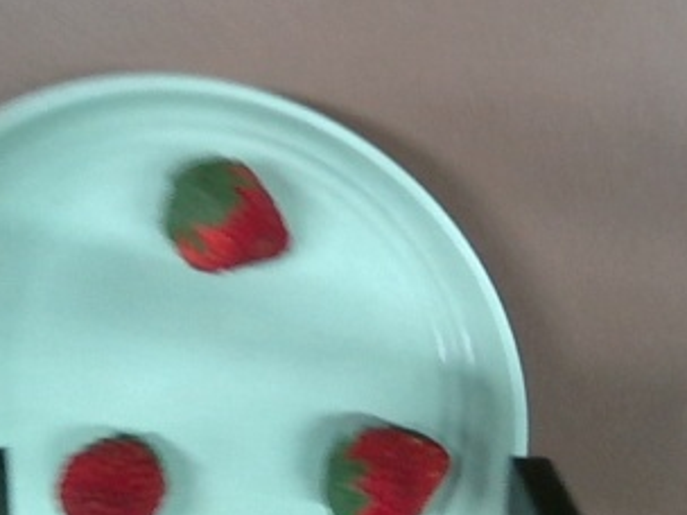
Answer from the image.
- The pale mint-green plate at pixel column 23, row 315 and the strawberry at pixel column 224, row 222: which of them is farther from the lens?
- Depth comparison of the pale mint-green plate at pixel column 23, row 315 and the strawberry at pixel column 224, row 222: the farther is the pale mint-green plate.
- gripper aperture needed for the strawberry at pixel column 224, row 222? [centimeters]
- To fit around the strawberry at pixel column 224, row 222, the fingers should spread 2.9 centimeters.
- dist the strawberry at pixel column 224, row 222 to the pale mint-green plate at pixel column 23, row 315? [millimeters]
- The distance from the strawberry at pixel column 224, row 222 to the pale mint-green plate at pixel column 23, row 315 is 82 millimeters.
